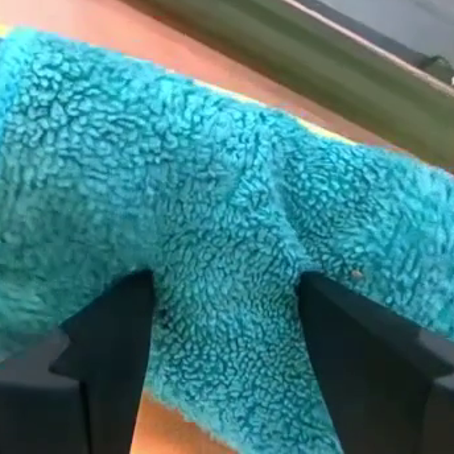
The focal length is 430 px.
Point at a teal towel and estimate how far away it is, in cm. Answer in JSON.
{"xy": [73, 170], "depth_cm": 9.5}
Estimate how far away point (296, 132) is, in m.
0.103
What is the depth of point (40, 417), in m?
0.040
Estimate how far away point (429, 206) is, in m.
0.102
